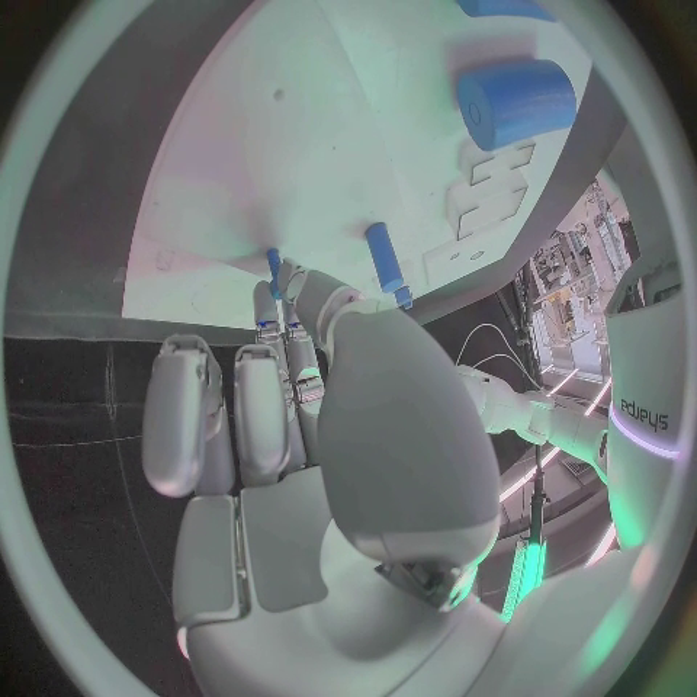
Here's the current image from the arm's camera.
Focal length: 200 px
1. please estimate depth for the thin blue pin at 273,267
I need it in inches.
It's roughly 4.9 inches from the lens.
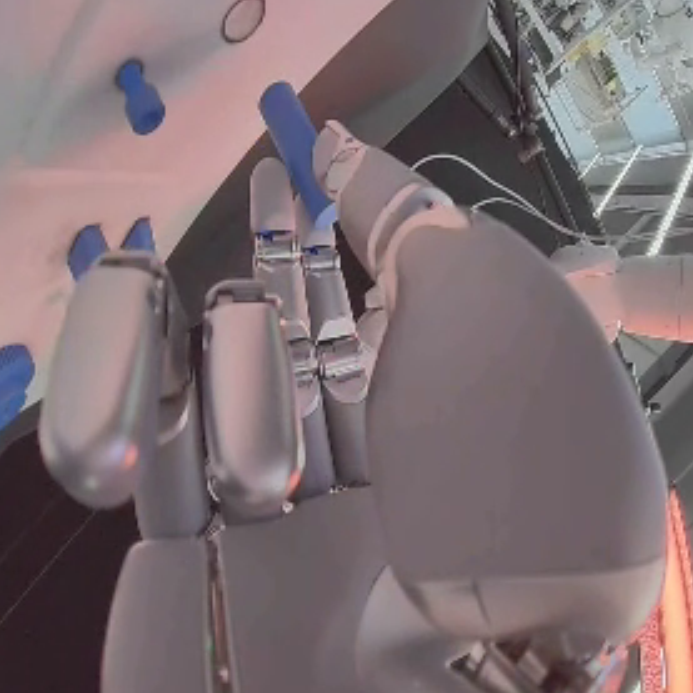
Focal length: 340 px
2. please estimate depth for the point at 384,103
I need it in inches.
It's roughly 14.6 inches from the lens.
